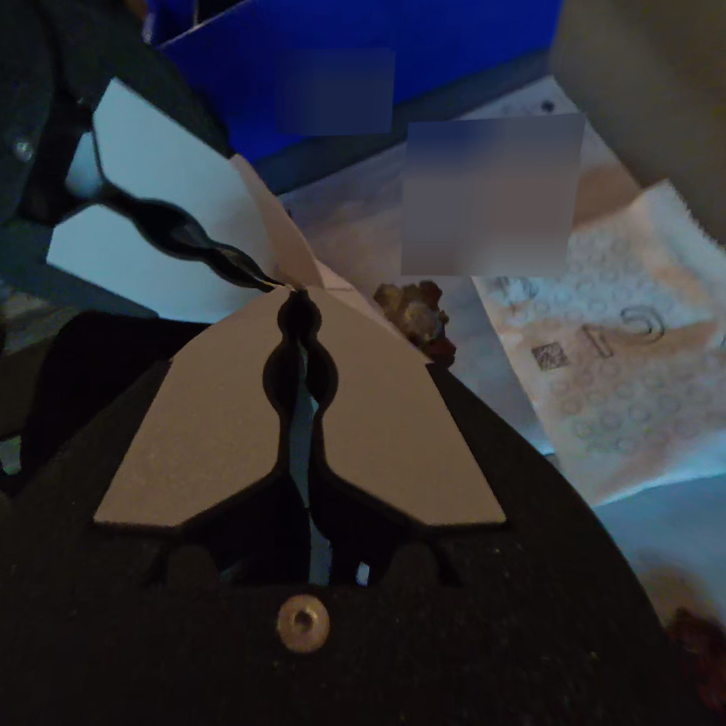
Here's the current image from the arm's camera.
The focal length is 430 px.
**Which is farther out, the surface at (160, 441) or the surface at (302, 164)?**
The surface at (302, 164)

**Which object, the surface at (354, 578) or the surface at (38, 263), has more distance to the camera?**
The surface at (354, 578)

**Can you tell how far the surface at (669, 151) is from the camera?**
21.7 cm

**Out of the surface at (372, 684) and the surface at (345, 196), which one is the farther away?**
The surface at (345, 196)

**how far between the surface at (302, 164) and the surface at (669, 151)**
20.1 cm

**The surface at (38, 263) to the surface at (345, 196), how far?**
18.0 cm

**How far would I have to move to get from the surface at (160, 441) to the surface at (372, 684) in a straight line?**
4.8 cm

